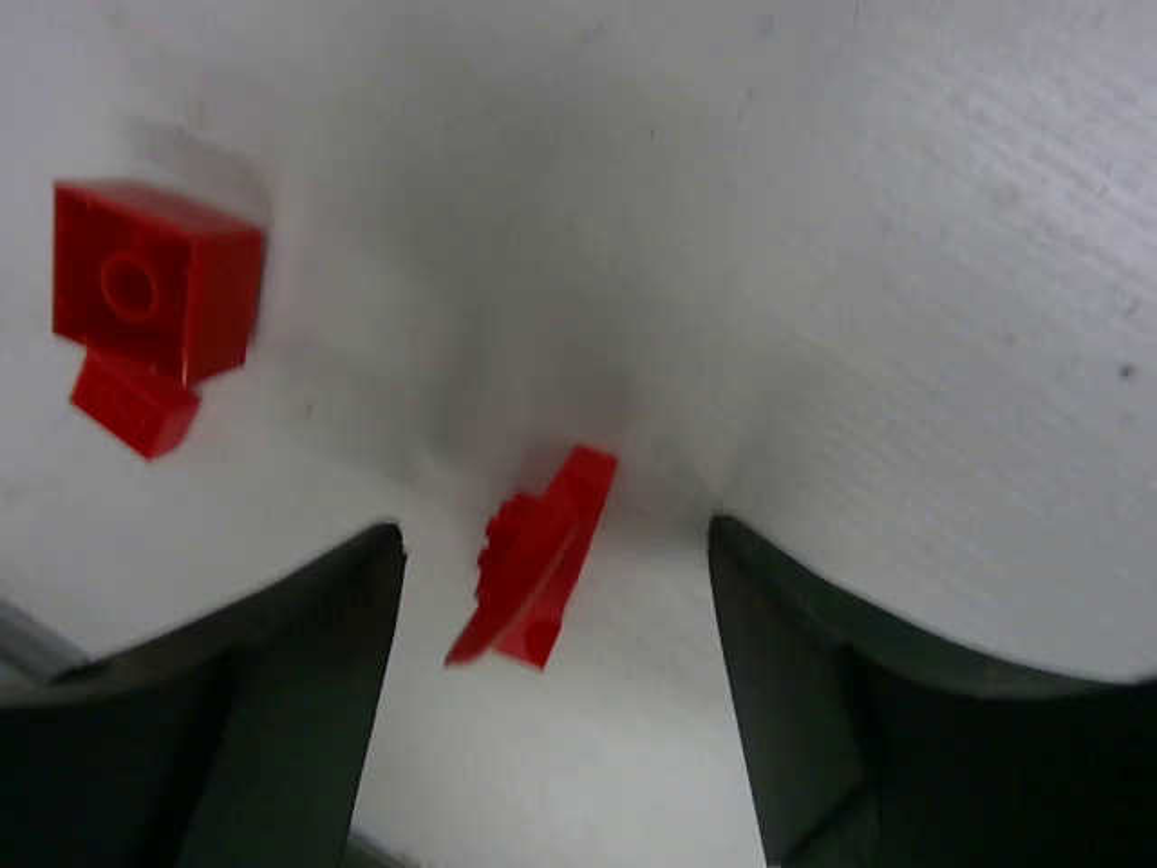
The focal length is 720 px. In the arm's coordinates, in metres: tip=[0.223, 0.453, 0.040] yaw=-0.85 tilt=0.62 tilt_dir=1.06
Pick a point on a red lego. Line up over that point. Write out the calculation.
Red lego: pixel (537, 581)
Going straight down, the gripper lands at: (557, 531)
Error right in the picture ≈ 0.002 m
Error up in the picture ≈ -0.001 m
Picture right, in the arm's axes = (cos(yaw), sin(yaw)) = (cos(-0.85), sin(-0.85)) = (0.660, -0.751)
Picture up, in the arm's axes = (-sin(yaw), cos(yaw)) = (0.751, 0.660)
Move = error right × picture right + error up × picture up = 0.002 × (0.660, -0.751) + (-0.001) × (0.751, 0.660) = (0.001, -0.002) m
New position = tip + move = (0.223, 0.453) + (0.001, -0.002) = (0.224, 0.451) m
Length of the move = √(0.001² + (-0.002)²) = 0.002 m
Already lined up (within 0.02 m)? 0.002 < 0.02, so yes
